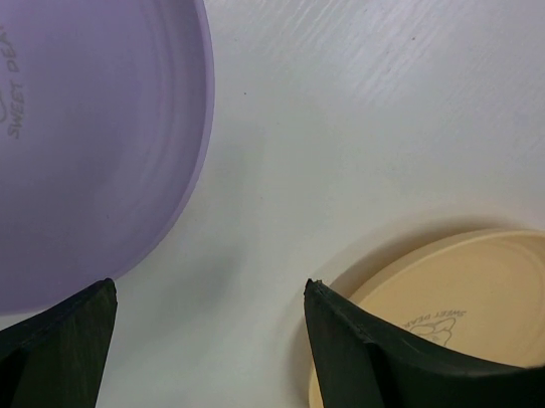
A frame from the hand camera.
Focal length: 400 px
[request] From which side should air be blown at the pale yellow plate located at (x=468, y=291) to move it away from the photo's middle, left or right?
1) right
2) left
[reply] 2
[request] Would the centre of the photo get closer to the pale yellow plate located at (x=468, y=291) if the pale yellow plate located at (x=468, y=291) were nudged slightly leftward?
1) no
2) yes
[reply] 2
